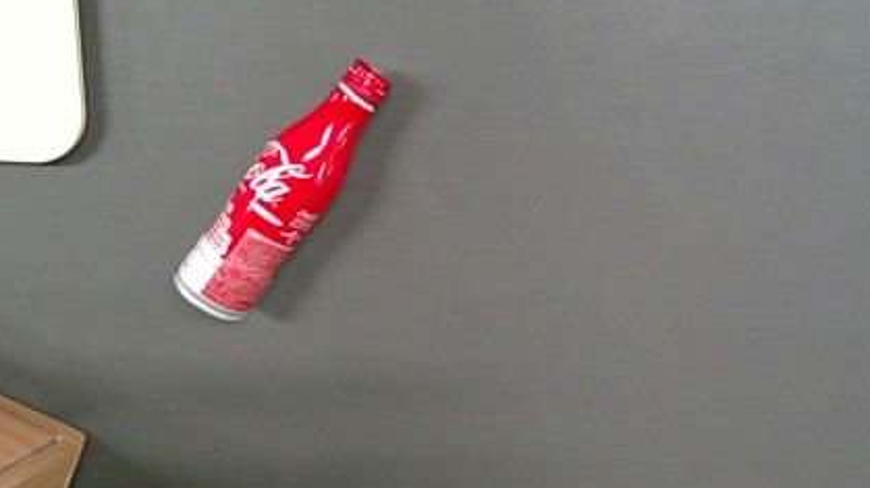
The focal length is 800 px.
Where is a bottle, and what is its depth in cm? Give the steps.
Location: (289, 187)
Edge pixels: (201, 308), (373, 71)
Span in the image = √((373 - 201)² + (308 - 71)²) = 293 px
Real span ≈ 19.0 cm
Distance from the camera = focal length × real span / span in the image = 800 × 19.0 / 293 = 51.9 cm
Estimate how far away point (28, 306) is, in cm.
56.5
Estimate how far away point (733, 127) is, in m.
0.533
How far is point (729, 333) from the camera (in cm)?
56.1
